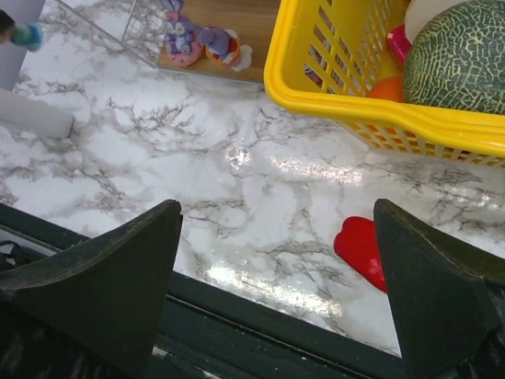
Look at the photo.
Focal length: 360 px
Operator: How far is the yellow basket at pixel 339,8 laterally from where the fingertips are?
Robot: 0.048 metres to the right
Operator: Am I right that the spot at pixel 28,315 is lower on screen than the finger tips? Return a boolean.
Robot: True
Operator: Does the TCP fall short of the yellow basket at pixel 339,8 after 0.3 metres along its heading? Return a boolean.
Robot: False
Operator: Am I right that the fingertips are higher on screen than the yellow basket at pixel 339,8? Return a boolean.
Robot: False
